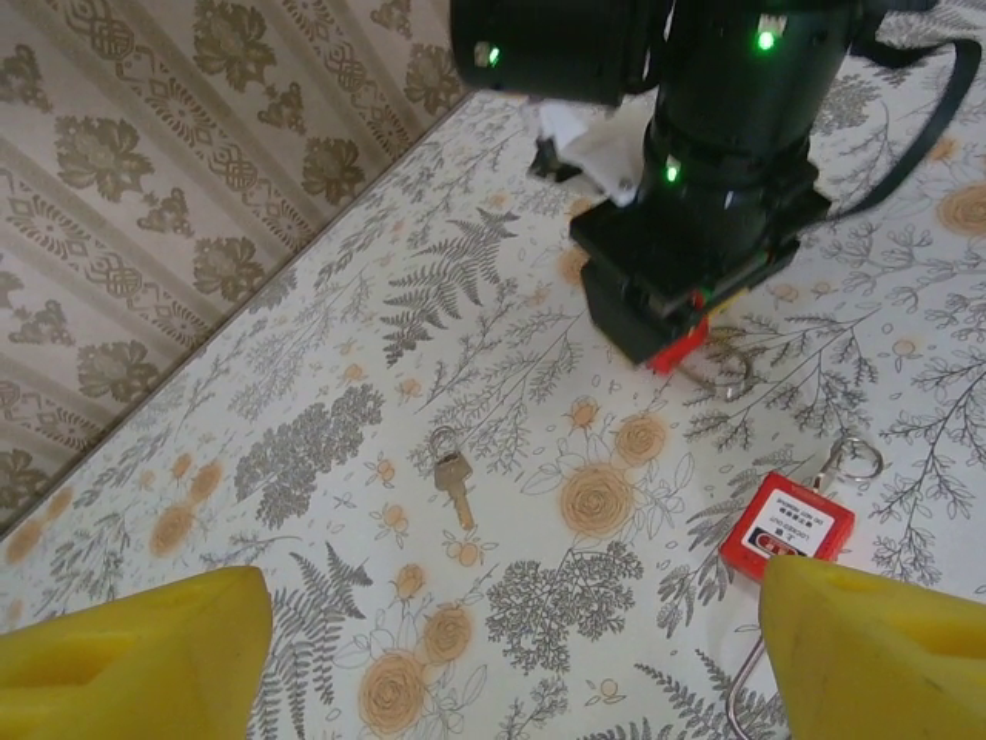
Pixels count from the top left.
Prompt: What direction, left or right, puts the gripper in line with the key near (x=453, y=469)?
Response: left

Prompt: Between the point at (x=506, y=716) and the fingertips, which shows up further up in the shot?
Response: the fingertips

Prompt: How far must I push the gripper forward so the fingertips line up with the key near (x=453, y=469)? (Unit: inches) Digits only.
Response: 9.4

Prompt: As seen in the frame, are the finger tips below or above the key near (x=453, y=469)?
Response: below

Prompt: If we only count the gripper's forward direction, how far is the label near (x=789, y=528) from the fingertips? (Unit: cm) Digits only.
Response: 13.4

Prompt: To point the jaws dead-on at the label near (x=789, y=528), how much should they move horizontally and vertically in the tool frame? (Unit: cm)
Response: right by 12.4; down by 10.2

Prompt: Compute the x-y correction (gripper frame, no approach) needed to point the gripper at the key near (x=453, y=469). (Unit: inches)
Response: left by 1.2; down by 5.7

